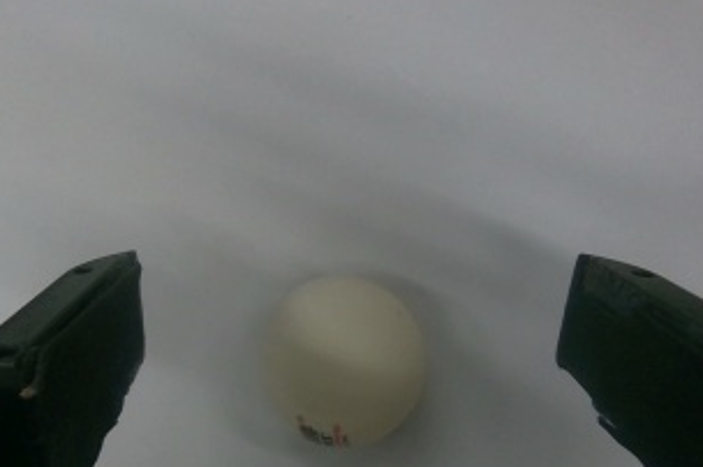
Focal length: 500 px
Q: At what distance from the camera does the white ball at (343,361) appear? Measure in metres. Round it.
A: I'd say 0.11 metres.
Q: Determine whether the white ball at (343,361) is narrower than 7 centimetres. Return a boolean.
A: true
